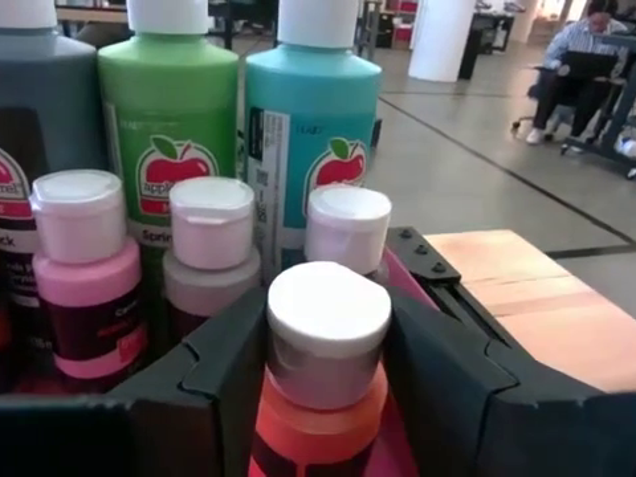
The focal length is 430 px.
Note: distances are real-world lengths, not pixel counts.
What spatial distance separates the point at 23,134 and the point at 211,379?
115mm

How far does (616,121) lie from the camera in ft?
10.605

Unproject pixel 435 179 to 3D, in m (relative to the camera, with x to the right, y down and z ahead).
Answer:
(0.738, -0.376, 2.783)

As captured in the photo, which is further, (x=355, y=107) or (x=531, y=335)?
(x=531, y=335)

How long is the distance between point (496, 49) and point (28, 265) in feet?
22.291

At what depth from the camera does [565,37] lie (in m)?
3.517

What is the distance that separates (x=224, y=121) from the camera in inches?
5.89

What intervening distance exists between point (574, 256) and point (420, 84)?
3.903 metres

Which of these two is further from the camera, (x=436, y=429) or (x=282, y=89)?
(x=282, y=89)

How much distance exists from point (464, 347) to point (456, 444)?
0.015 m

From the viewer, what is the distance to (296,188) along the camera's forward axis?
0.152 meters

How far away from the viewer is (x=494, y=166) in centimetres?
310.0

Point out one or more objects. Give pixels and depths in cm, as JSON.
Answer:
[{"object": "small orange bottle", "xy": [325, 351], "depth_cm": 8.5}]

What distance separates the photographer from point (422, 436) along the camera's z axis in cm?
8.3

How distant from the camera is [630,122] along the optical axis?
3357 mm

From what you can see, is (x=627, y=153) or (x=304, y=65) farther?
(x=627, y=153)

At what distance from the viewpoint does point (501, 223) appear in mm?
2318

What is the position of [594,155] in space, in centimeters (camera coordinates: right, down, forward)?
(216.8, -65.3, 349.9)
